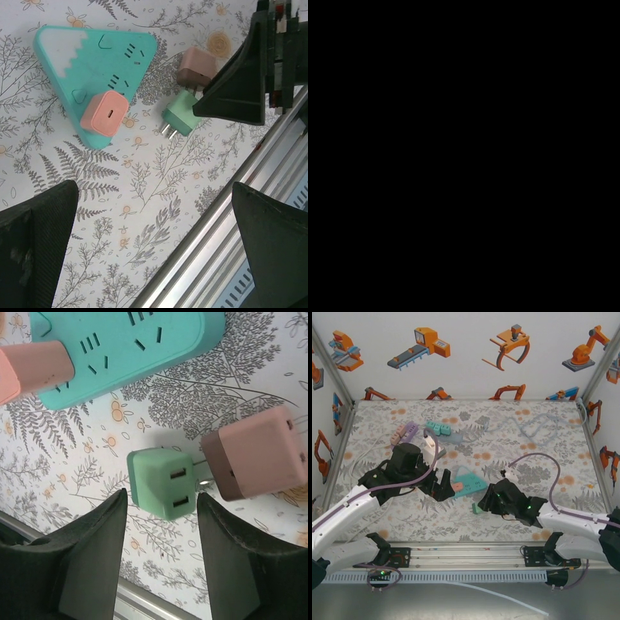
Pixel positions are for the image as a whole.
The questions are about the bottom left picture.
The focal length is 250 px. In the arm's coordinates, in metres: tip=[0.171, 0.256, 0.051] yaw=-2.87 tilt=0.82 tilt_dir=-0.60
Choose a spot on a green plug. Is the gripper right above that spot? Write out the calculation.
Green plug: pixel (162, 482)
Spot straight below the gripper: (165, 495)
Gap right in the picture ≈ -0.002 m
Gap up in the picture ≈ 0.008 m
Picture right, in the arm's axes = (cos(yaw), sin(yaw)) = (cos(-2.87), sin(-2.87)) = (-0.963, -0.268)
Picture up, in the arm's axes = (-sin(yaw), cos(yaw)) = (0.268, -0.963)
Move = gap right * picture right + gap up * picture up = -0.002 * (-0.963, -0.268) + 0.008 * (0.268, -0.963) = (0.004, -0.007) m
Goal = tip + move = (0.171, 0.256) + (0.004, -0.007) = (0.175, 0.249) m
Length of the move = sqrt(0.004^2 + (-0.007)^2) = 0.008 m
Lined up (within 0.02 m)? 0.008 < 0.02, so yes
